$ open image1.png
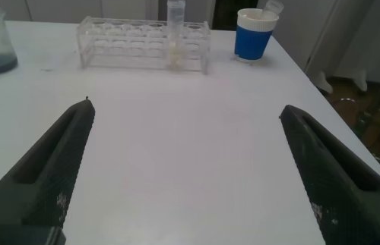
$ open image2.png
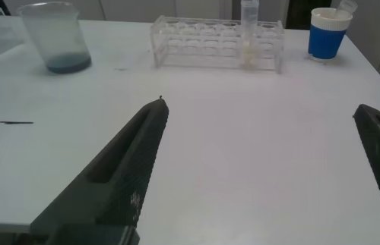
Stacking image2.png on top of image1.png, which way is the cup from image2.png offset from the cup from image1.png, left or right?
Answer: right
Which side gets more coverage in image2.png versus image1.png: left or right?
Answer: left
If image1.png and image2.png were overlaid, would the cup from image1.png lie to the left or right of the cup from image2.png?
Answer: left
